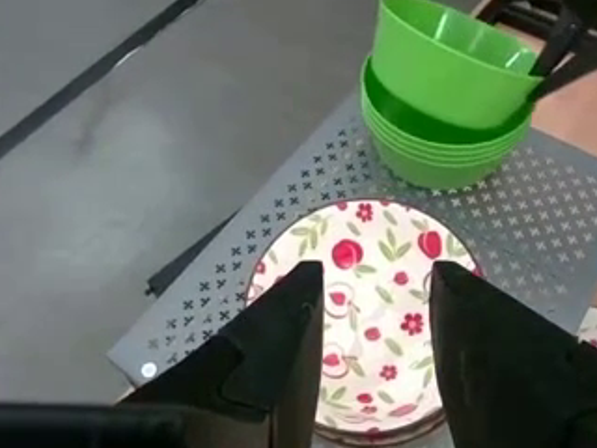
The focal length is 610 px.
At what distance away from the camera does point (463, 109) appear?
14.93 inches

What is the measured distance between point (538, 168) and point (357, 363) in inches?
8.64

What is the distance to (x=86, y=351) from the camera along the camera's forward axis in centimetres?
143.0

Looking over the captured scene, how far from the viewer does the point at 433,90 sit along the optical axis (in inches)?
14.82

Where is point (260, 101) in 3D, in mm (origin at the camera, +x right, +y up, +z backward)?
(-117, 379, -1855)

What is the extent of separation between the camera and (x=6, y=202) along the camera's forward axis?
167.3 cm

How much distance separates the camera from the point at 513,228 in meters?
0.417

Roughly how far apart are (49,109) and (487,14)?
1.504m

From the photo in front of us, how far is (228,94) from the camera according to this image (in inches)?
73.82

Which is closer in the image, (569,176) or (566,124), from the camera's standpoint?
(569,176)

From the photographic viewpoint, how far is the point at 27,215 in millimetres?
1647

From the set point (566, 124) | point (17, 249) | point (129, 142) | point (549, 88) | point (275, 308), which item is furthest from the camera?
point (129, 142)

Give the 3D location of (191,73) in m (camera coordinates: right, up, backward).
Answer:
(-0.344, 0.485, -1.928)

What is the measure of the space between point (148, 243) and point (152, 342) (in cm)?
124.4

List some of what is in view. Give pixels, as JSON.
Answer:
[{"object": "top green bowl", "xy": [458, 45]}]

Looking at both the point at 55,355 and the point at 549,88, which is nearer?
the point at 549,88

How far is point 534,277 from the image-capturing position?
396mm

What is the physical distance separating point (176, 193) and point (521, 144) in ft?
4.316
